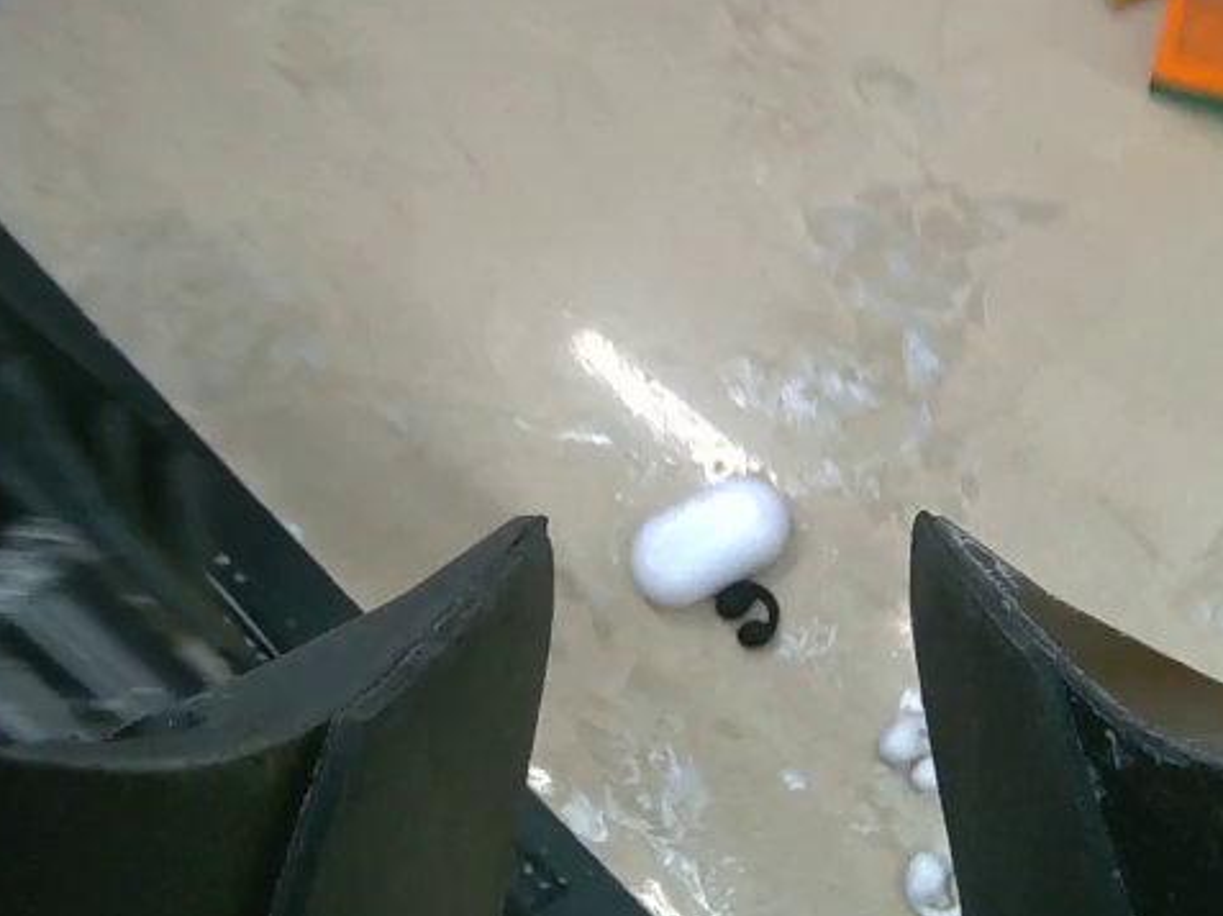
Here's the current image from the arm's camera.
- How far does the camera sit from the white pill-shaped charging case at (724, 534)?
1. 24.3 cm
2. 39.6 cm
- 2
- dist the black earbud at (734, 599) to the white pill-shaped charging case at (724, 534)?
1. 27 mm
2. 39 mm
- 1
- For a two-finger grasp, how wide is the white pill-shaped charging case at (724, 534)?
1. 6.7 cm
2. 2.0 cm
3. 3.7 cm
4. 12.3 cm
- 3
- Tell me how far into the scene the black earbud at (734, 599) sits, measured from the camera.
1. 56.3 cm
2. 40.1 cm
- 2
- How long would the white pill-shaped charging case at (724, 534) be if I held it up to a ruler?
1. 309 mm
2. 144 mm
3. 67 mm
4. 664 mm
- 3
